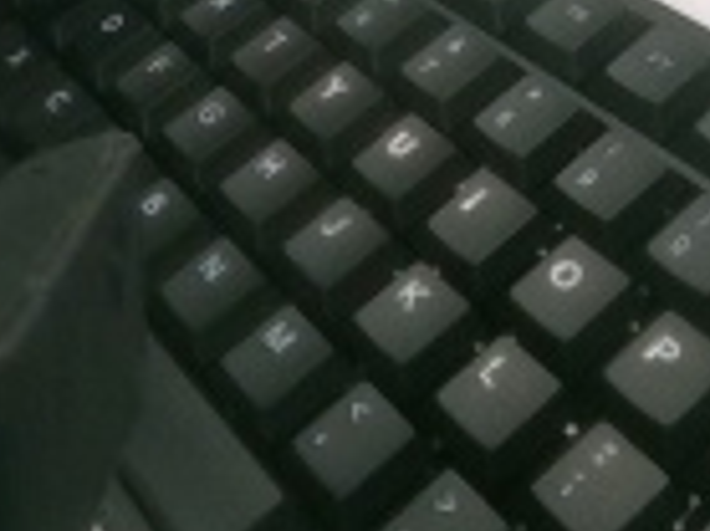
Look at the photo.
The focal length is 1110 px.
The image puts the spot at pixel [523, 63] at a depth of 195 millimeters.
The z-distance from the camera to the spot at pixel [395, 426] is 160 millimeters.
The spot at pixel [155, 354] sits 178 millimeters from the camera.
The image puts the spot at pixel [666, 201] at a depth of 172 millimeters.
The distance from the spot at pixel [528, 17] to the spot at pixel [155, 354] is 87 millimeters.
